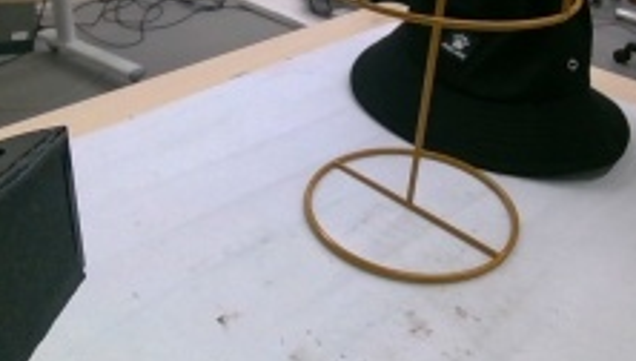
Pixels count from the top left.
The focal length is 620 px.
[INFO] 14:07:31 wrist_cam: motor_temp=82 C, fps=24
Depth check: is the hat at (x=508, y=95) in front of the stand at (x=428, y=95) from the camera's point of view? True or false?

false

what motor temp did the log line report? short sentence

The log reported a motor temp of 82 C.

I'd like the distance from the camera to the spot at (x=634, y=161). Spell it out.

fifty-five centimetres

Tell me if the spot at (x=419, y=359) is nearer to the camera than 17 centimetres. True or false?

false

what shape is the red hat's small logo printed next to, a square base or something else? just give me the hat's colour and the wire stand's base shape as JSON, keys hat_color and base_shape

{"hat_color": "black, not red", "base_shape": "round"}

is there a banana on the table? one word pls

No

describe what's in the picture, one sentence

A gold wire stand with a round base sits on a white-covered table in front of a black bucket hat, with a dark boxy object at the left and cables on the floor behind.

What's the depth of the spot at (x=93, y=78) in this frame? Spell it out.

two hundred six centimetres

